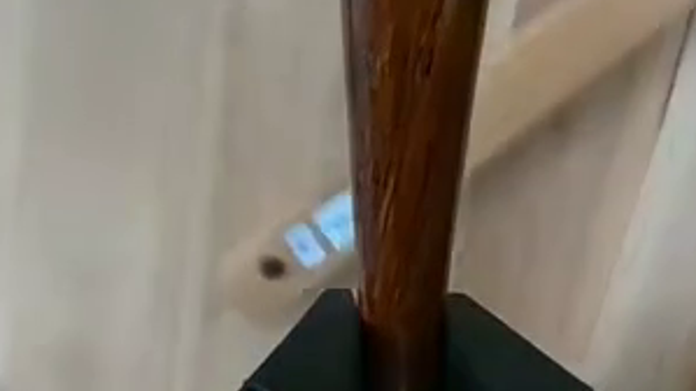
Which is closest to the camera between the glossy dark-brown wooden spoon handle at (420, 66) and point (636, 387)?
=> the glossy dark-brown wooden spoon handle at (420, 66)
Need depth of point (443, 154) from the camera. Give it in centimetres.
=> 8.3cm
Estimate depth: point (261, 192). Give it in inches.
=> 8.6in
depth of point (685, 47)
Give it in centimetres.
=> 19.3cm
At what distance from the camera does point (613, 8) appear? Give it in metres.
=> 0.191m
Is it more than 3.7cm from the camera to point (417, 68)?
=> yes
